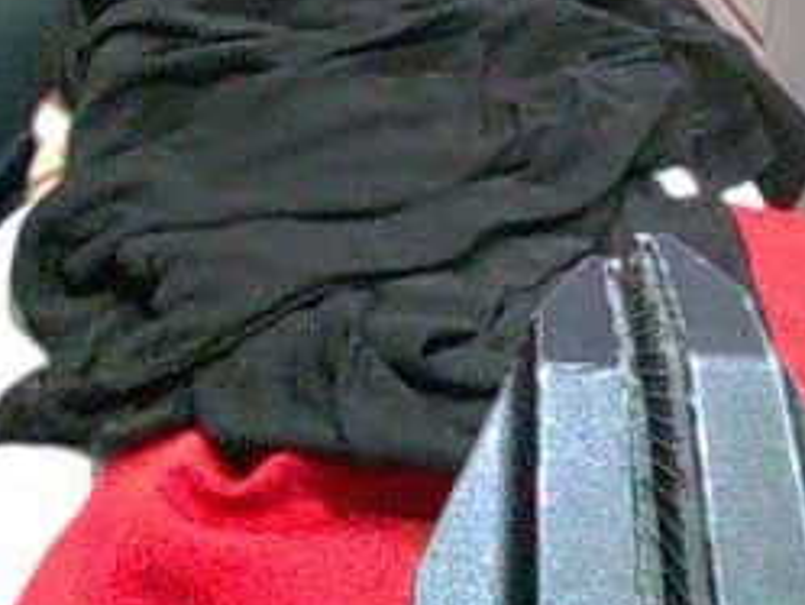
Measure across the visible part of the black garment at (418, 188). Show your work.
Physical size ≈ 18.8 cm
Opposite edges: (69, 171), (714, 203)
Size in the image = √((714 - 69)² + (203 - 171)²) = 646 px
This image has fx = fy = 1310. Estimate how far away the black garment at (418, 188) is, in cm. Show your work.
Distance = focal length · physical size / size in the image = 1310 · 18.8 / 646 = 38.1 cm
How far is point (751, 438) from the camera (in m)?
0.080
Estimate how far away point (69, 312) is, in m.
0.329
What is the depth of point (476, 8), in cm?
42.5
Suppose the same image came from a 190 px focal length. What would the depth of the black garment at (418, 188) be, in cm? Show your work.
Distance = focal length · physical size / size in the image = 190 · 18.8 / 646 = 5.5 cm
